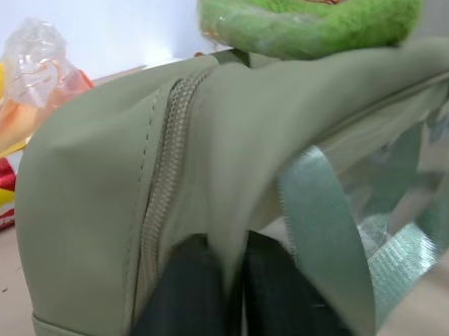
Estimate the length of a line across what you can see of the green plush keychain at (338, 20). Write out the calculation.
True size ≈ 7.2 cm
Endpoints: (200, 23), (418, 19)
Size in the image = √((418 - 200)² + (23 - 19)²) = 218 px
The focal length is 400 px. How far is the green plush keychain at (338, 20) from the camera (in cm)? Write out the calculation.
Distance = focal length · true size / size in the image = 400 · 7.2 / 218 = 13.2 cm
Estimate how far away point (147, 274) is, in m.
0.113
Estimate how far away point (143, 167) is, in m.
0.108
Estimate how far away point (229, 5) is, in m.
0.139
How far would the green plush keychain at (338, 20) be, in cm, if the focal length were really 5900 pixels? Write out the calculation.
Distance = focal length · true size / size in the image = 5900 · 7.2 / 218 = 194.9 cm
